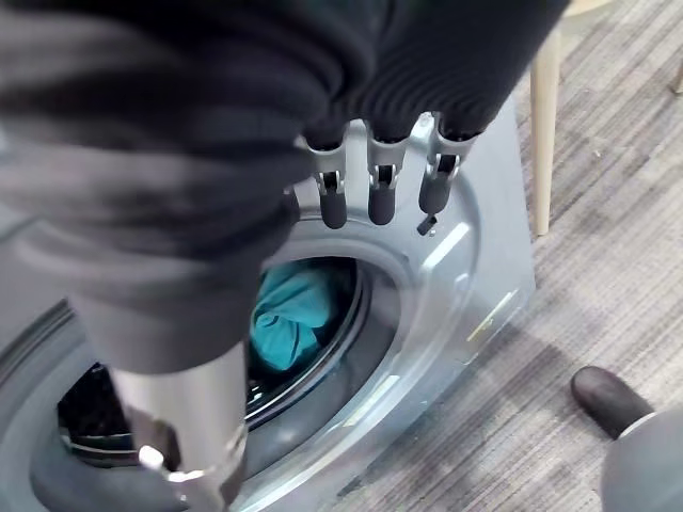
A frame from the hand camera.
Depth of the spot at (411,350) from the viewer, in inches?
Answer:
15.6 in
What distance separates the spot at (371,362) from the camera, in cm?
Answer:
39.5 cm
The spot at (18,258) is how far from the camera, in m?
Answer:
0.136 m
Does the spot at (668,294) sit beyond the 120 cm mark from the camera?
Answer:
No
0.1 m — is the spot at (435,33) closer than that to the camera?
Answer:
Yes
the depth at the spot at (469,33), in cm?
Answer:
6.2 cm
